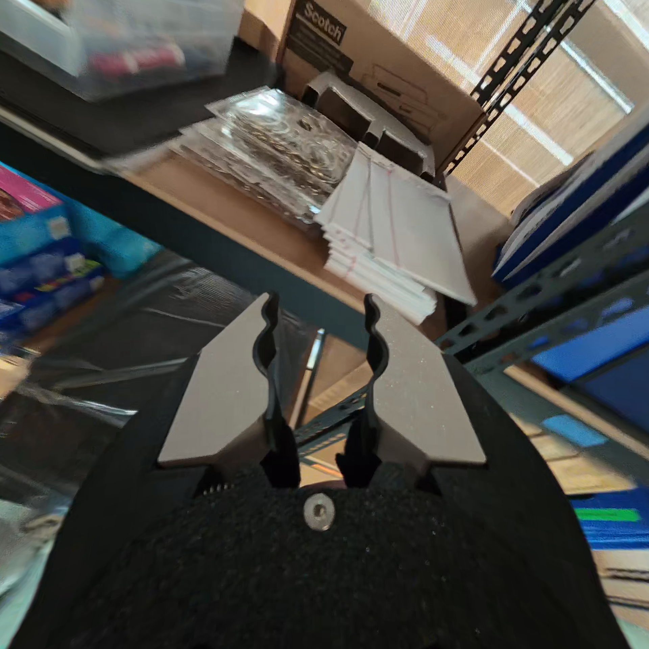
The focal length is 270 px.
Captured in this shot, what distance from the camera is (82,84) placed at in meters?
0.23

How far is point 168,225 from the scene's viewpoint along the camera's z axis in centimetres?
26.0

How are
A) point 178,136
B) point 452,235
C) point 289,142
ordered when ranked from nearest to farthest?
point 178,136 → point 289,142 → point 452,235

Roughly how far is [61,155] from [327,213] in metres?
0.23

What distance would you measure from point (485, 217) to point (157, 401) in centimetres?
72.1

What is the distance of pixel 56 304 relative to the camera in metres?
0.57

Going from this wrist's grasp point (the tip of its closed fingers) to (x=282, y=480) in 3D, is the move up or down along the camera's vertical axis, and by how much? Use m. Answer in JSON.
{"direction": "down", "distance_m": 0.218}

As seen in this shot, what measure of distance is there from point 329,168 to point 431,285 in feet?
0.62

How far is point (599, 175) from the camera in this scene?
0.30 meters

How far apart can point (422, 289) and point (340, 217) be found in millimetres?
107

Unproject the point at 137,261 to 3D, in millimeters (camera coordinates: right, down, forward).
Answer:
(-483, -162, 702)

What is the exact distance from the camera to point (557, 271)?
212mm

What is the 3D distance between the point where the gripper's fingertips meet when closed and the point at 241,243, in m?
0.15

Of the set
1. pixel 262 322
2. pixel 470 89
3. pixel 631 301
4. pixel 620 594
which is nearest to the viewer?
pixel 262 322

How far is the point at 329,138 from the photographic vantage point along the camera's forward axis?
36.4 centimetres

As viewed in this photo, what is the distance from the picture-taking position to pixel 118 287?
2.167 feet

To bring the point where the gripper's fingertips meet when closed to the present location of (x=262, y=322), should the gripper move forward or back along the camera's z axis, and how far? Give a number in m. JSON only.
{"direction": "back", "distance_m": 0.043}

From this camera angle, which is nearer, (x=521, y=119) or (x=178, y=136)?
(x=178, y=136)

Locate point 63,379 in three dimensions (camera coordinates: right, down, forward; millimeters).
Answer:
(-489, 103, 511)

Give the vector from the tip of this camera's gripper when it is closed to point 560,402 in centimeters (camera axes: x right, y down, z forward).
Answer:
(27.9, 10.8, 16.9)

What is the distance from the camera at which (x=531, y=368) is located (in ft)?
1.02

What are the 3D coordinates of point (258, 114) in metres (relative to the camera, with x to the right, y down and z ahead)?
(-0.076, -0.241, 0.313)

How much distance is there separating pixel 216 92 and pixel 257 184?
0.20 meters

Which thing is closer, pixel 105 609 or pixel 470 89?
pixel 105 609

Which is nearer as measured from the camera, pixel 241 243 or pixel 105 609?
pixel 105 609

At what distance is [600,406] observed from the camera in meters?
0.33

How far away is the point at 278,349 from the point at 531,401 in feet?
1.92
